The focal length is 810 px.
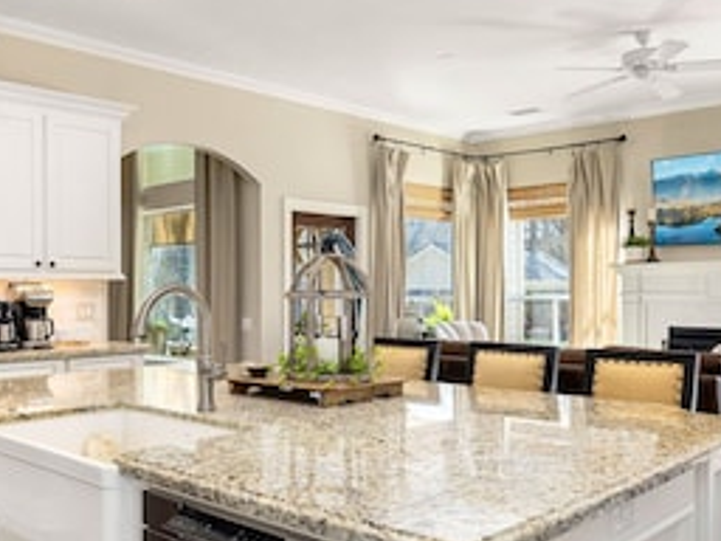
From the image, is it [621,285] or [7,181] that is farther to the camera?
[621,285]

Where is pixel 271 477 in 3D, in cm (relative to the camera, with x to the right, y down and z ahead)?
(-18, 41, 157)

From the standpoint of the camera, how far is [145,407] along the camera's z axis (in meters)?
2.52

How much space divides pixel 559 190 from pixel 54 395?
615 cm

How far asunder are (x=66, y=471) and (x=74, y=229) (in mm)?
3374

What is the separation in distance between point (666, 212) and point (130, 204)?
5.29 metres

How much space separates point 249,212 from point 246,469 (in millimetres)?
5171

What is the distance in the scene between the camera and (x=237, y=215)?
728cm

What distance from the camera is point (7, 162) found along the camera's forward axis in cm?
461

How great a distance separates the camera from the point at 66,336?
17.1ft

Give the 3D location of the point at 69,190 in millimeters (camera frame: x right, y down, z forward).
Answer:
(-1789, -487, 4918)

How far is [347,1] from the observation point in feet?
15.3

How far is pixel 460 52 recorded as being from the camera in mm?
5688

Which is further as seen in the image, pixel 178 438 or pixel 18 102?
pixel 18 102

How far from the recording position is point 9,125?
4.62 meters

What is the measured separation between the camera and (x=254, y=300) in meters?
6.63

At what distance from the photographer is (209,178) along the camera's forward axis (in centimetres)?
764

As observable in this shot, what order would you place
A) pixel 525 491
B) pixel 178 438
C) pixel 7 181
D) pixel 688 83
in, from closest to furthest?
pixel 525 491
pixel 178 438
pixel 7 181
pixel 688 83

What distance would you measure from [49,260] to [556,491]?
4.03m

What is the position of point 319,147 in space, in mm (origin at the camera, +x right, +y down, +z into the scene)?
(-360, -1055, 7010)

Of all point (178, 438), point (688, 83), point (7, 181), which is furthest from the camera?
point (688, 83)

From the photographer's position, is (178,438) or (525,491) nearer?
(525,491)

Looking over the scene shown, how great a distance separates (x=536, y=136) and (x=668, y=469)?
22.3ft
